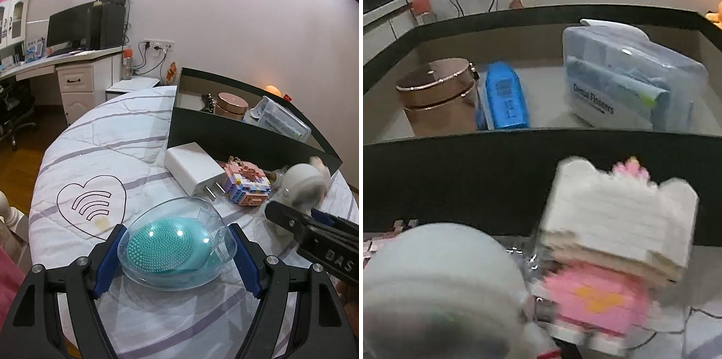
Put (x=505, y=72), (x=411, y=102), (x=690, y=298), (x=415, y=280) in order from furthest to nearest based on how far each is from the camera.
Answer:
(x=505, y=72) > (x=411, y=102) > (x=690, y=298) > (x=415, y=280)

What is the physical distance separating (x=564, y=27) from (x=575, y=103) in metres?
0.129

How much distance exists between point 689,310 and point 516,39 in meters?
0.279

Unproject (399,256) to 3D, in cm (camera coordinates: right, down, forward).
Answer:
(-3.3, 1.7, 7.2)

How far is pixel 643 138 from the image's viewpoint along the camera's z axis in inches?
4.42

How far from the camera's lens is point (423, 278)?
2.71 inches

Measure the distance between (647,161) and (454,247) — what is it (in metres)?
0.074

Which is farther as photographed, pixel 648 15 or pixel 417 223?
pixel 648 15

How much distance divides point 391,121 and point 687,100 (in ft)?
0.720

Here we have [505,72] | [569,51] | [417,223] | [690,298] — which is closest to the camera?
[690,298]

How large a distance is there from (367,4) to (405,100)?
3.773 feet

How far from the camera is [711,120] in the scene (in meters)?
0.223

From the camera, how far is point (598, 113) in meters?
0.198

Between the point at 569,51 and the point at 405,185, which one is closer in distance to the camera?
the point at 405,185

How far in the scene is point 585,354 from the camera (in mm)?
108

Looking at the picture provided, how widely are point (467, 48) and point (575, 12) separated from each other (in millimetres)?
111

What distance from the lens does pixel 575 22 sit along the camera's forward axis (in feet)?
0.980

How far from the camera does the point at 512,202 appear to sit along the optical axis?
0.140 metres

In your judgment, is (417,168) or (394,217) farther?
(394,217)

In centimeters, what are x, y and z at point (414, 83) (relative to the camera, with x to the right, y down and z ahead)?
(-6.8, -5.7, 17.7)

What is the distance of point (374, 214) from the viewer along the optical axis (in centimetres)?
15.5

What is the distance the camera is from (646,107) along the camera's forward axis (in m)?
0.162

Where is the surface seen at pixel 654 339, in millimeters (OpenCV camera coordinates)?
(43, 55, 110)
